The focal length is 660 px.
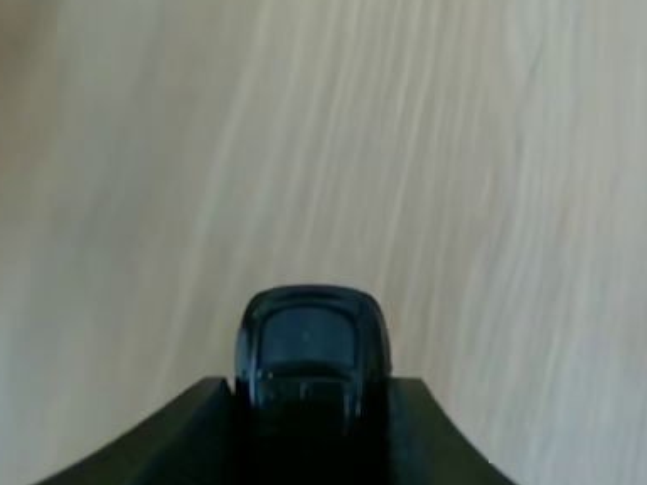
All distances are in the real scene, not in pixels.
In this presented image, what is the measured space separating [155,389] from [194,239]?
42mm

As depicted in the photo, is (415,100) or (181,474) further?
(415,100)

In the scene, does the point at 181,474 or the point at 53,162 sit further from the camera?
the point at 53,162

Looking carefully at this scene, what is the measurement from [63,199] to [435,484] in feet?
0.49

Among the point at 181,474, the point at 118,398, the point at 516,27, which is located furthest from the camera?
the point at 516,27

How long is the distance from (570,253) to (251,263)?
91mm

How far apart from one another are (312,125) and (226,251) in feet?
0.15

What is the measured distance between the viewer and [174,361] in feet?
0.59

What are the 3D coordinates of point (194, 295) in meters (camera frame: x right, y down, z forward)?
(-0.035, 0.014, 0.184)

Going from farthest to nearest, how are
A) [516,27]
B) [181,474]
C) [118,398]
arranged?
[516,27] → [118,398] → [181,474]

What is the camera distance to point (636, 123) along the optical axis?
0.19 m

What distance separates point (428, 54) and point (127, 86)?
0.300 ft

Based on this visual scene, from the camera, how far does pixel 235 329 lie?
0.18 metres

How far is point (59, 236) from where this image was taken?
189mm

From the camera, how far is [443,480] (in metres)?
0.08

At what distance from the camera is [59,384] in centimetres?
17.9

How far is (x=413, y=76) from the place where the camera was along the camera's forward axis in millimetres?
198

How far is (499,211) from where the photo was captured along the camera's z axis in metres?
0.19

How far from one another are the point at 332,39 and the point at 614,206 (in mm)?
99

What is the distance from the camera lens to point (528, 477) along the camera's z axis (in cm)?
16.9

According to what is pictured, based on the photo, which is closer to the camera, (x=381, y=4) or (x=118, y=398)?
(x=118, y=398)

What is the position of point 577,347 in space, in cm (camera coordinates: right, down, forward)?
(7.1, 3.0, 17.8)

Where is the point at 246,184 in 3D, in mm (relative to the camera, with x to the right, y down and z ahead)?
(-22, -17, 191)
